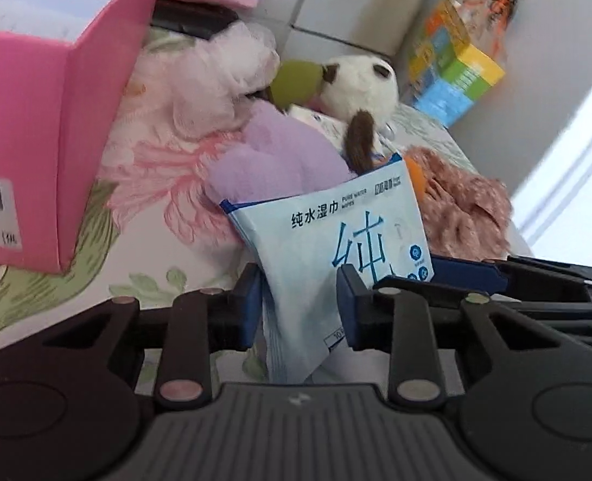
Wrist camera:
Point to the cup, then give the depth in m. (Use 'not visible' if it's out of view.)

not visible

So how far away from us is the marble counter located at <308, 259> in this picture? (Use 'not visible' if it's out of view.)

not visible

